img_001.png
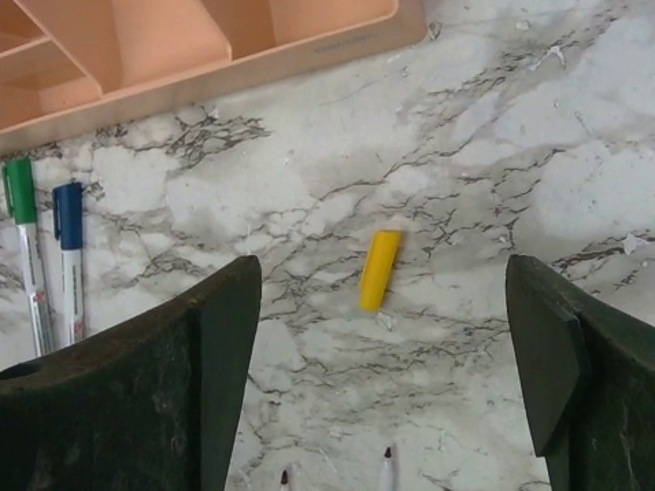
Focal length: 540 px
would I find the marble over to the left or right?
right
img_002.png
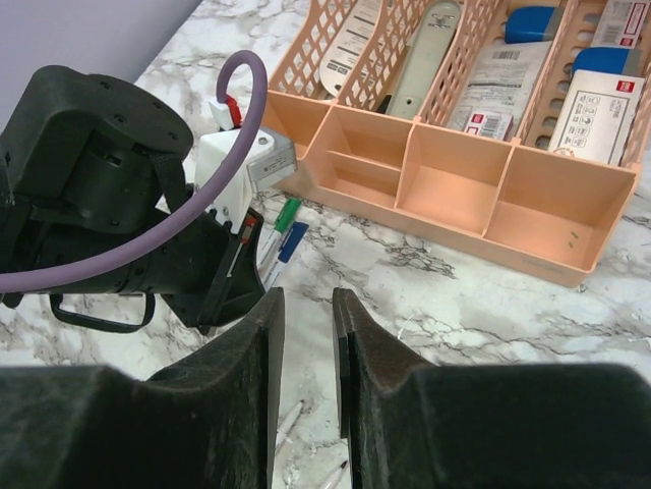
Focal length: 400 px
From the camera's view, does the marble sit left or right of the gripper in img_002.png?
right
